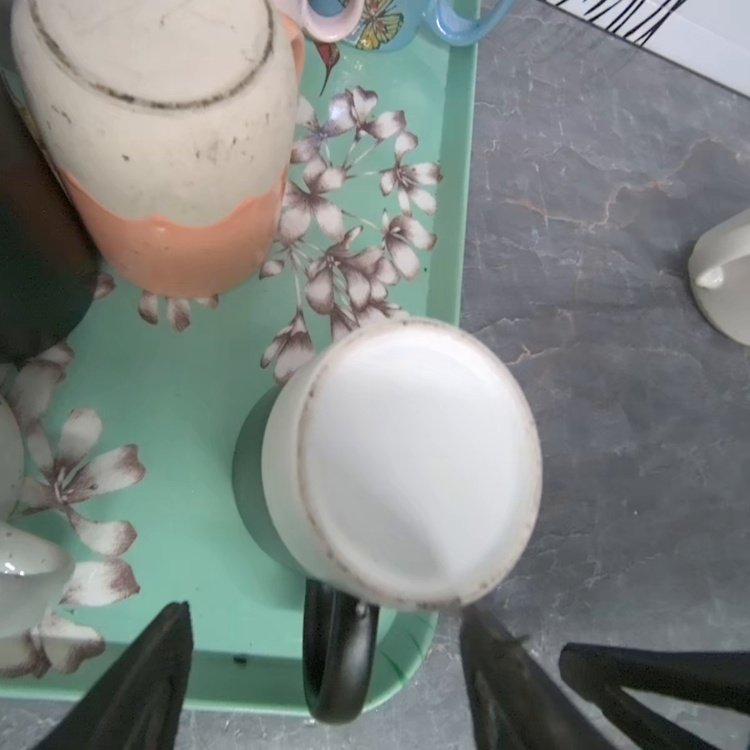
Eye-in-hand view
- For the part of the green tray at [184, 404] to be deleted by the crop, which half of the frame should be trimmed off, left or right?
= left
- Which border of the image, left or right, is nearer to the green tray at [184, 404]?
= left
